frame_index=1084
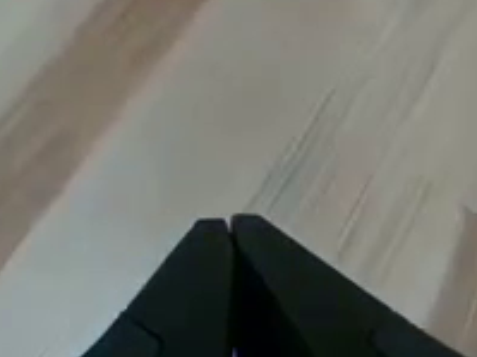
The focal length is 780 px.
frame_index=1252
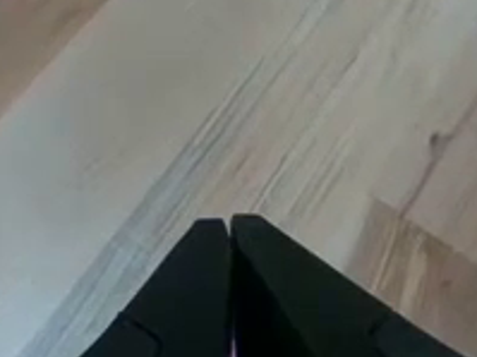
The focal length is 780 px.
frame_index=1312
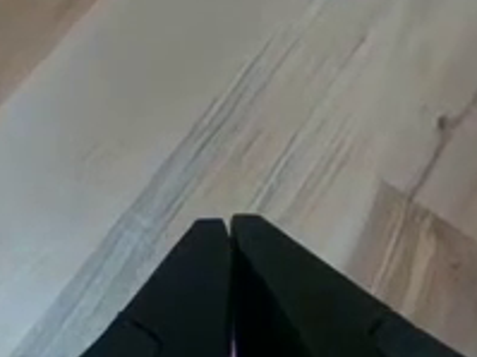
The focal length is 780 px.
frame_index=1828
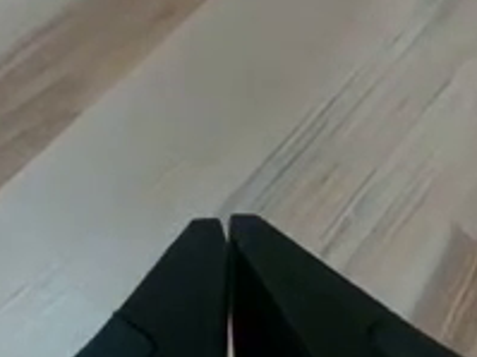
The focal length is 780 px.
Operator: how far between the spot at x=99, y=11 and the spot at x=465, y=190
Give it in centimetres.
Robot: 10.9 cm
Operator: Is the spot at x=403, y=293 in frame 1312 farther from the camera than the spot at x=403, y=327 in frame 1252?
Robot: yep
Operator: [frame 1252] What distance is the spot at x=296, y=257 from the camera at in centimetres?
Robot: 9.3 cm
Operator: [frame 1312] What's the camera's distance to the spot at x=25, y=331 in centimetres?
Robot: 17.8 cm
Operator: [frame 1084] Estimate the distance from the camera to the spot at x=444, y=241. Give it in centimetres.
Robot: 19.8 cm
